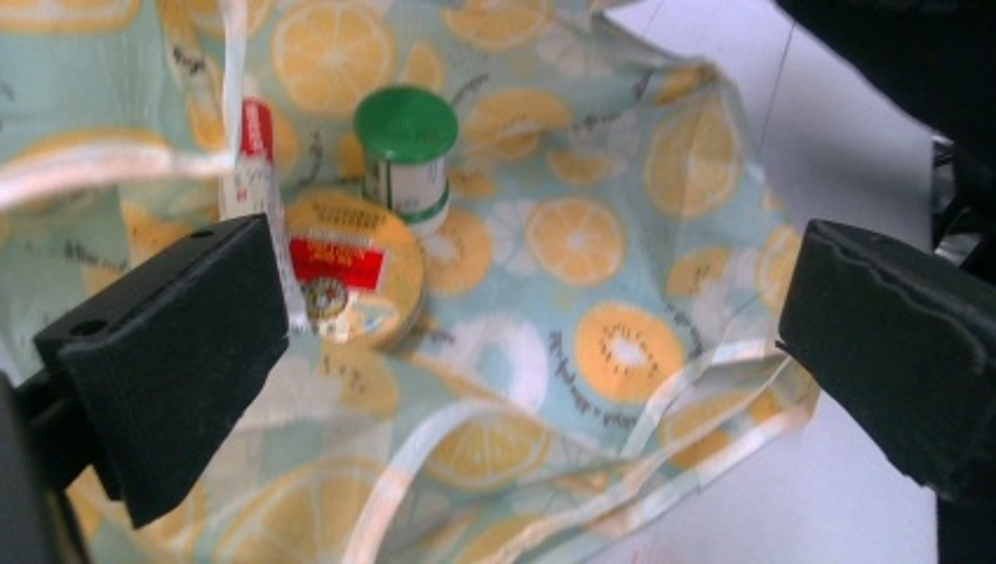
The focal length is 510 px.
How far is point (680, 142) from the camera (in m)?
0.228
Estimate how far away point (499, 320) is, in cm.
21.9
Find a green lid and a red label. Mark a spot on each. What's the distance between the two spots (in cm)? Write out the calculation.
Green lid: pixel (405, 118), depth ≈ 19.7 cm
Red label: pixel (351, 264), depth ≈ 19.6 cm
Difference across the image ≈ 6.0 cm
Depth difference = 19.7 − 19.6 = 0.1 cm
Distance = √(difference across the image² + depth difference²) = √(6.0² + 0.1²) = 6.0 cm
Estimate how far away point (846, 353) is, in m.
0.076
